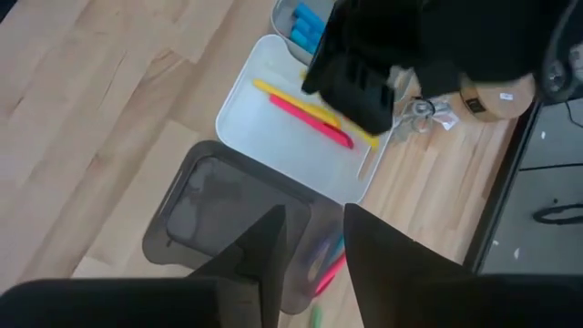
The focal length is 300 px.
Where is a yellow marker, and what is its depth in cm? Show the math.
Position in the image: (316, 110)
Edges: (254, 79), (340, 122)
Apparent size = sqrt((340 - 254)^2 + (122 - 79)^2) = 96 px
True size ≈ 13.5 cm
Depth = focal length * true size / apparent size = 300 * 13.5 / 96 = 42.2 cm
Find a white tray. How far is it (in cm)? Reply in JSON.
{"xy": [260, 130], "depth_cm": 40.3}
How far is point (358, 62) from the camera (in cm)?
19.3
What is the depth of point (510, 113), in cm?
49.6
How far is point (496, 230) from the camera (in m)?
0.499
